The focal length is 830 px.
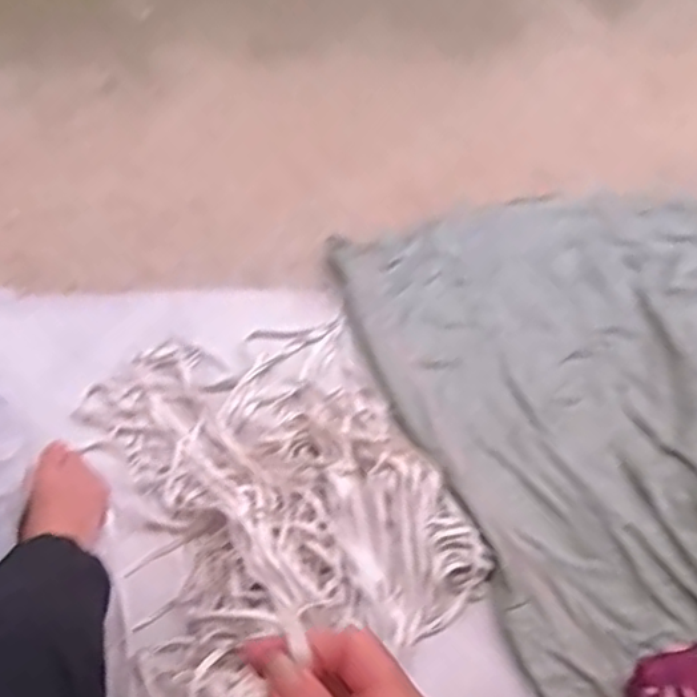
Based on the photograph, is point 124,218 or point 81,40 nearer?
point 124,218

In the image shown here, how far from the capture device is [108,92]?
4.388 feet

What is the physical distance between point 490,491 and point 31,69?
994 millimetres

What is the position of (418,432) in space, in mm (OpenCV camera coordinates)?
(85, 107, 1032)

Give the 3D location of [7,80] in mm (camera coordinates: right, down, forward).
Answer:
(-548, -425, 1342)

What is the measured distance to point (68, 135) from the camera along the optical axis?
1.270m

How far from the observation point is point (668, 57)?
151.9 cm

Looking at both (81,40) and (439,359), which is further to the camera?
(81,40)

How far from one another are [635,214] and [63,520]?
0.921 meters

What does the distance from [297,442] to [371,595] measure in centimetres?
20.7

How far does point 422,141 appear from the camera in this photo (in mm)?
1333

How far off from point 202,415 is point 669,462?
1.903 feet

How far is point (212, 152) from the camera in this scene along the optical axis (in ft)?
4.222

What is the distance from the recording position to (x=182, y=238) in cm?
119.2

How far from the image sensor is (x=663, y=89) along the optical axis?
1464 mm

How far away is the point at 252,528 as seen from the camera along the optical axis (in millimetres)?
876

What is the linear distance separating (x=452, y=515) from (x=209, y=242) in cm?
52.7

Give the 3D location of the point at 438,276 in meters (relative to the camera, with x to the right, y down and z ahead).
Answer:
(0.122, -0.097, 1.194)

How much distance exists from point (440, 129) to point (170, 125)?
1.369ft

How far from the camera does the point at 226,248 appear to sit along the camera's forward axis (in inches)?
46.74

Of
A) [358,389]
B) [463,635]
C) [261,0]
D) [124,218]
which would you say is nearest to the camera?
[463,635]

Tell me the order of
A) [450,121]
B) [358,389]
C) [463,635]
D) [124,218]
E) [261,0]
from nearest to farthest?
1. [463,635]
2. [358,389]
3. [124,218]
4. [450,121]
5. [261,0]
